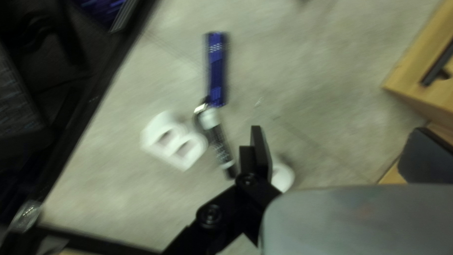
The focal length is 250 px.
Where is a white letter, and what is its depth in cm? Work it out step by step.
Position in the image: (175, 143)
Edges: (147, 123), (198, 159)
Size in pixels = sqrt((198 - 147)^2 + (159 - 123)^2) = 62 px
Actual size: about 7.8 cm
Distance from the camera = focal length * actual size / size in pixels = 250 * 7.8 / 62 = 31.5 cm
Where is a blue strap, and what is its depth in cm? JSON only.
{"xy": [216, 73], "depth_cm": 29.6}
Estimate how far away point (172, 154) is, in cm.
31.1
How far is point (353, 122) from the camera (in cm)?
41.9
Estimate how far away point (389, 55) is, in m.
0.377
